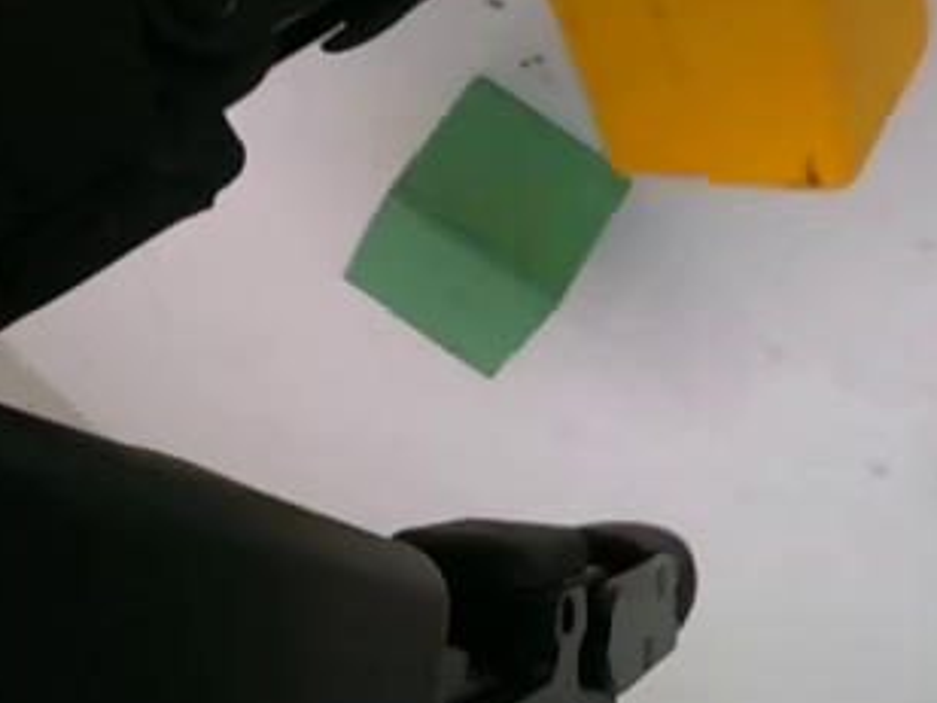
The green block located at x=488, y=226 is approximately 4.9 centimetres in width.
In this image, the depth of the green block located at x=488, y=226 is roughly 28.9 centimetres.
